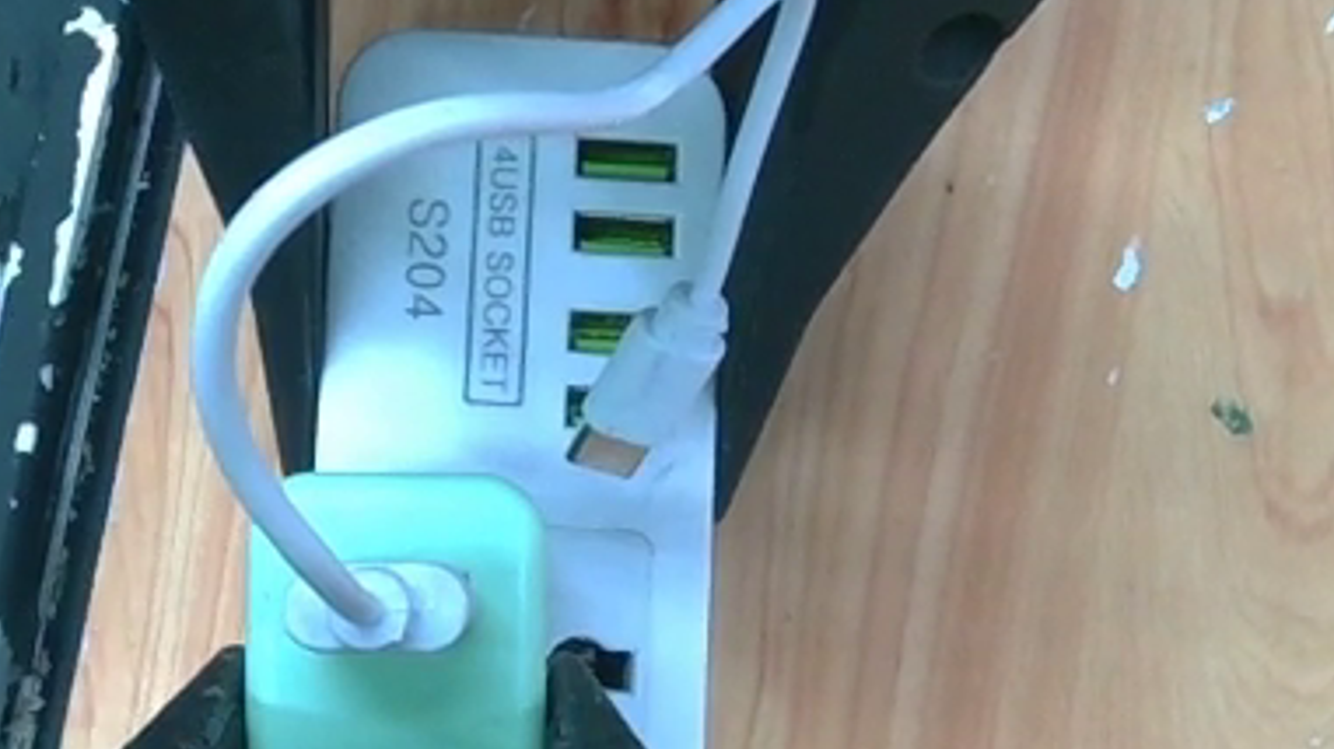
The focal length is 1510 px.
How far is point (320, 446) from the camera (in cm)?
18.2
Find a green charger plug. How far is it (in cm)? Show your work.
Location: (397, 733)
Opposite edges: (246, 707), (544, 707)
Apparent size = 544 - 246 = 298 px
Physical size ≈ 2.5 cm
Depth = focal length * physical size / apparent size = 1510 * 2.5 / 298 = 12.7 cm
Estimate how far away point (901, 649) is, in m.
0.210
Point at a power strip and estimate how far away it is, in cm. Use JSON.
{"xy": [512, 239], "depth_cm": 18.4}
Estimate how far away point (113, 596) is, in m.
0.219
